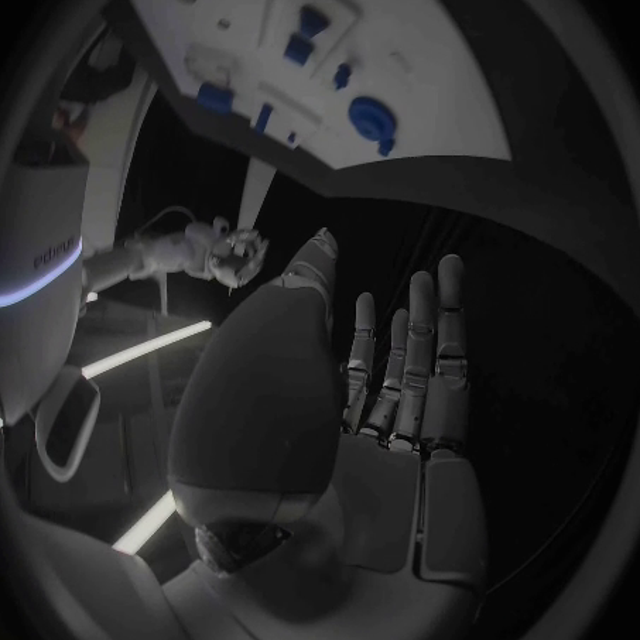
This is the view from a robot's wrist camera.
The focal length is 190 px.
Comparing the point at 235,143 with the point at 238,173, the nearer to the camera is the point at 235,143.
The estimated distance from the point at 240,180 to the point at 411,269 is 4.6 feet.
The camera sees the point at 240,180 at a depth of 4.4 feet.
The scene depth at the point at 253,195 is 4.8 feet.
